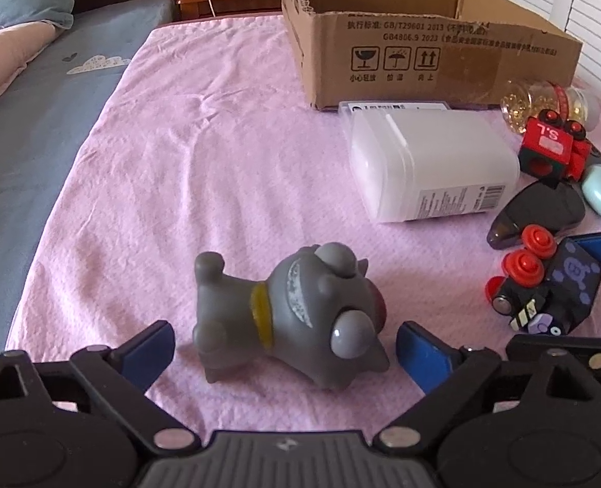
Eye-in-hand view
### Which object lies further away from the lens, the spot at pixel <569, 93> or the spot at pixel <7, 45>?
It's the spot at pixel <7, 45>.

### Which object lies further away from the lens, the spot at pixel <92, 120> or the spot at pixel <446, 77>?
It's the spot at pixel <92, 120>.

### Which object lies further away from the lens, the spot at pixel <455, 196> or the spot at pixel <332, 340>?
It's the spot at pixel <455, 196>.

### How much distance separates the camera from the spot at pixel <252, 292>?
I'd say 5.1in.

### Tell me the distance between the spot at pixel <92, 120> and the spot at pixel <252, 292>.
Looks like 17.7in.

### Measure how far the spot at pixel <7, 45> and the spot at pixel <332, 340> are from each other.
Estimated: 32.8in.

